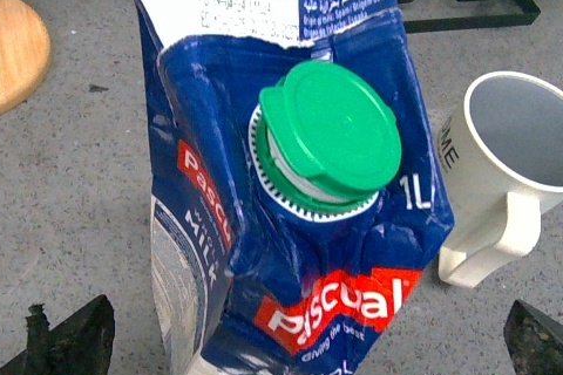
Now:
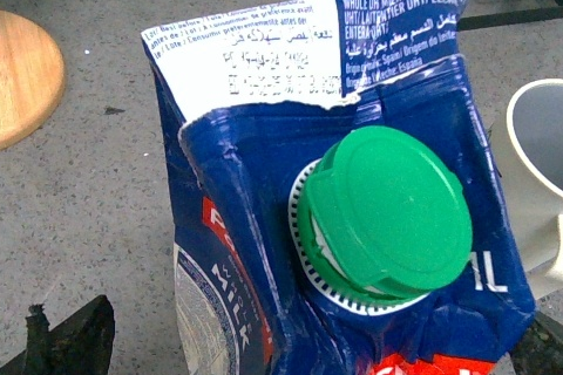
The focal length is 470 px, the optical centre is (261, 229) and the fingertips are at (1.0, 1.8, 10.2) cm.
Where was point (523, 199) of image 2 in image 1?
[477, 180]
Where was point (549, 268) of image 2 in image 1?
[497, 242]
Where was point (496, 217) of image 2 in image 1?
[423, 143]
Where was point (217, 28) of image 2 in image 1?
out of view
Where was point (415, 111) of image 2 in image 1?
[360, 57]
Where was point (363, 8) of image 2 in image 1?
out of view
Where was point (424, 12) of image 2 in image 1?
out of view
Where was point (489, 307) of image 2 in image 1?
[417, 222]
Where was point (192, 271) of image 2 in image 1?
[168, 222]
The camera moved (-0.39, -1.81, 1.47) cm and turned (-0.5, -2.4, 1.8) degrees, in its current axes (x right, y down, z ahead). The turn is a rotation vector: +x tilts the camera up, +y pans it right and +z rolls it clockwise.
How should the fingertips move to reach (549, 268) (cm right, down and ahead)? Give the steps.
Match in image 1: (497, 242)
Lens distortion: small
With the camera's turn undone = (497, 242) rotated by (0.5, 2.4, -1.8) degrees = (522, 230)
Parallax in y = 230 − 268 = -38 px
Pixels from centre = 230 − 229 = 1 px
Depth = (focal length × move down − pixels from centre × move ahead) ÷ parallax = (470 × (-1.81) − 1 × 1.47) ÷ (-38) = (-850.7 − 1.47) ÷ (-38) = -852.17 ÷ (-38) = 22.4 cm
Right of the camera ≈ 13.9 cm
Down from the camera ≈ 1.9 cm
Offset = (right, down, depth) − fingertips = (13.9, 1.9, 22.4) − (1.0, 1.8, 10.2) = (12.9, 0.1, 12.2) cm
Between the fingers? no
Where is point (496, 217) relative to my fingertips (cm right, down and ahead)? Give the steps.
Match in image 1: (423, 143)
Lens distortion: small
With the camera's turn undone = (423, 143) rotated by (0.5, 2.4, -1.8) degrees = (443, 132)
Parallax in y = 132 − 217 = -85 px
Pixels from centre = 132 − 229 = -97 px
Depth = (focal length × move down − pixels from centre × move ahead) ÷ parallax = (470 × (-1.81) − (-97) × 1.47) ÷ (-85) = (-850.7 − (-142.59)) ÷ (-85) = -708.11 ÷ (-85) = 8.3 cm
Right of the camera = (x − centre x) × depth ÷ focal length = (496 − 261) × 8.3 ÷ 470 = 4.2 cm
Down from the camera = (y − centre y) × depth ÷ focal length = (217 − 229) × 8.3 ÷ 470 = -0.2 cm
Offset = (right, down, depth) − fingertips = (4.2, -0.2, 8.3) − (1.0, 1.8, 10.2) = (3.2, -2.0, -1.9) cm
Between the fingers? no
